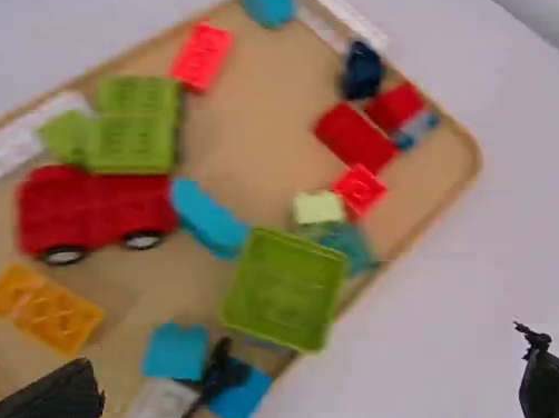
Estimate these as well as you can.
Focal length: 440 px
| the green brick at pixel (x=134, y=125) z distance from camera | 30.1 centimeters |
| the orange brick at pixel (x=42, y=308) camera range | 26.0 centimeters |
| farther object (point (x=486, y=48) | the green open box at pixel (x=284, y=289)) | Point (x=486, y=48) |
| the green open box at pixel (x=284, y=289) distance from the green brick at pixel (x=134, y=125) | 15.0 centimeters |
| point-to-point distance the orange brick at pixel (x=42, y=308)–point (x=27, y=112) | 15.2 centimeters |
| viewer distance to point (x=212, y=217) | 28.3 centimeters |
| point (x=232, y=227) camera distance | 28.2 centimeters |
